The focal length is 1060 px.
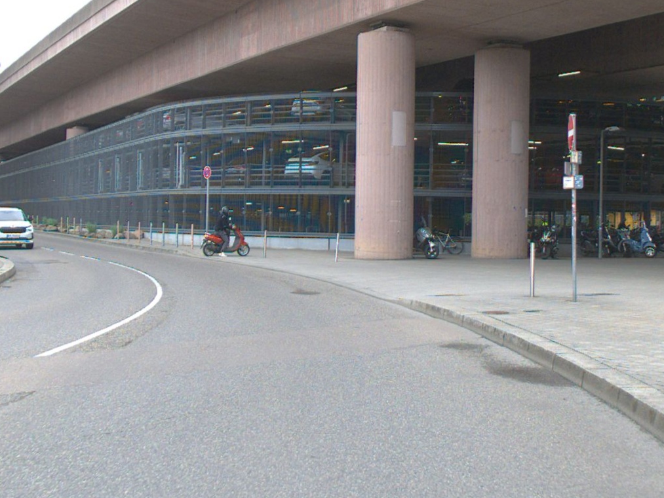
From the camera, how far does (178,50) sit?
5423 cm

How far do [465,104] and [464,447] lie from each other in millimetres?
37444

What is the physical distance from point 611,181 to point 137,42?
25945mm

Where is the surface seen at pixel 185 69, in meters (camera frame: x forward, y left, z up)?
(53.17, 7.43, 8.67)

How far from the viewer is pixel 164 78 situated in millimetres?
56468

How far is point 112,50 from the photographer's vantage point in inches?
2304

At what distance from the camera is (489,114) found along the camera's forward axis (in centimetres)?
3768

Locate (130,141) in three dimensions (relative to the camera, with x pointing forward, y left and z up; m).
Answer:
(57.34, 10.95, 5.58)

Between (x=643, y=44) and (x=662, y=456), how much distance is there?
40.9 metres

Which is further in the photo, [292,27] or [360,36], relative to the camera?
[292,27]

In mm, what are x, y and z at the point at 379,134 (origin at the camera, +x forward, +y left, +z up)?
(35490, -1605, 3674)

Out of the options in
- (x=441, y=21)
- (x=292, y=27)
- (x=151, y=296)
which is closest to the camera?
(x=151, y=296)

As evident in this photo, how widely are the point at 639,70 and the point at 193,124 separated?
877 inches

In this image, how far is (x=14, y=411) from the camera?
313 inches

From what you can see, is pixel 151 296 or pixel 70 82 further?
pixel 70 82

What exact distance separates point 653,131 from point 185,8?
69.2ft

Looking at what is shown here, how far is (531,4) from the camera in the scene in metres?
32.0

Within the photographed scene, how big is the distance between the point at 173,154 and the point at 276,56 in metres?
9.30

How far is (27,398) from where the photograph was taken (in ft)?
28.2

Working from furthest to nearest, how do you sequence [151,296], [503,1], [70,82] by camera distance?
[70,82], [503,1], [151,296]

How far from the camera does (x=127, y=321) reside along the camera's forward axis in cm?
1494

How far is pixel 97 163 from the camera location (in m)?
65.4

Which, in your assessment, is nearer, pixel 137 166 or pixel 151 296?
pixel 151 296
